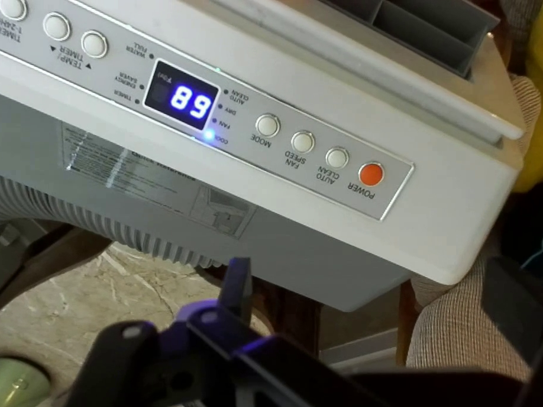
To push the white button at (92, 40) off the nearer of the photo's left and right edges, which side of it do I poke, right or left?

right

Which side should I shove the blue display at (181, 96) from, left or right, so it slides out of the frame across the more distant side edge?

left

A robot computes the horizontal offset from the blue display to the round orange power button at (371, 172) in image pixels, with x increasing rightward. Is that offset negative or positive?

positive

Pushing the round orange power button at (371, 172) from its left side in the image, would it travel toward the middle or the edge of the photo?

the edge

